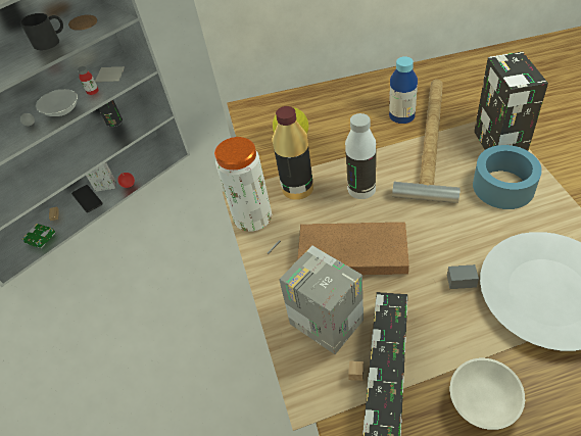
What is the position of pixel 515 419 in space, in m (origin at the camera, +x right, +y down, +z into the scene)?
(0.268, 0.241, 0.607)

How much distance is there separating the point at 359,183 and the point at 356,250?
12.8cm

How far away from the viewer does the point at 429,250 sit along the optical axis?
812 mm

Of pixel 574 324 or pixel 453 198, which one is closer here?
pixel 574 324

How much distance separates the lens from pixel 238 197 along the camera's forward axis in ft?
2.674

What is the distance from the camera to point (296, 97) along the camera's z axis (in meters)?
1.106

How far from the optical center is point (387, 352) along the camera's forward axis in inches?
26.41

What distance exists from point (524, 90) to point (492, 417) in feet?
1.614

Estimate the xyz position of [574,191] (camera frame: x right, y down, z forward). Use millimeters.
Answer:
(480, -46, 855)

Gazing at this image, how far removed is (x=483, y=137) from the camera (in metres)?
0.936

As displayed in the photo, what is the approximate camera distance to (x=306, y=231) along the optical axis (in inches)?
33.02

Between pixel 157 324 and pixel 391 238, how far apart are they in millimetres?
1278

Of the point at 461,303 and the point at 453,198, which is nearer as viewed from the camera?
the point at 461,303

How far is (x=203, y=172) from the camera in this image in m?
2.359

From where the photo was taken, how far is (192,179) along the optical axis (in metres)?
2.338

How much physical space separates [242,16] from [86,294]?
1295mm

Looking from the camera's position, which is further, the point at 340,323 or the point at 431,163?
the point at 431,163
